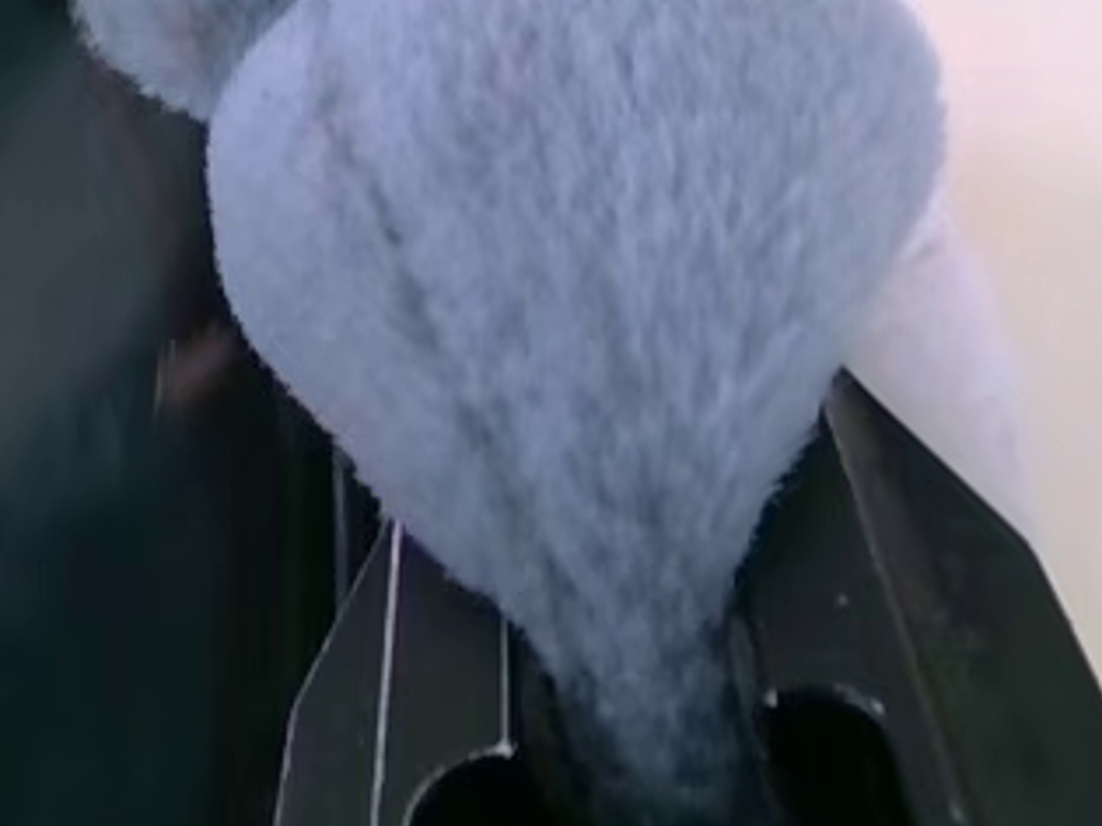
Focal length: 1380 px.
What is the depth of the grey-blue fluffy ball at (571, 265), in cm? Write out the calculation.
True span ≈ 3.7 cm
Opposite edges: (330, 430), (920, 28)
Apparent span = √((920 − 330)² + (430 − 28)²) = 714 px
Distance = focal length × true span / apparent span = 1380 × 3.7 / 714 = 7.2 cm
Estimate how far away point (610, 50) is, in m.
0.069
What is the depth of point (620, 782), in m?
0.067
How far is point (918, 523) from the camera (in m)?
0.067
